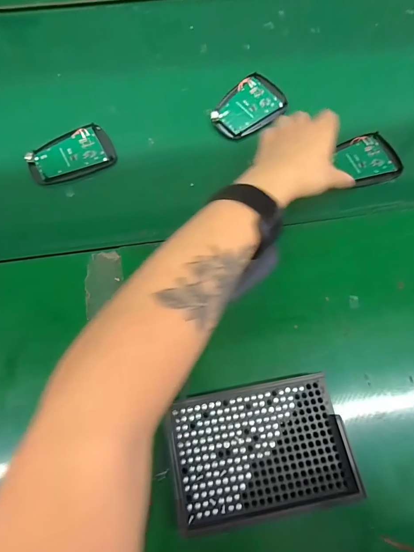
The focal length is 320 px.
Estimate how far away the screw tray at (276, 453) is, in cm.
25.5
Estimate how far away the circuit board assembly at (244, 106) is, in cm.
39.7
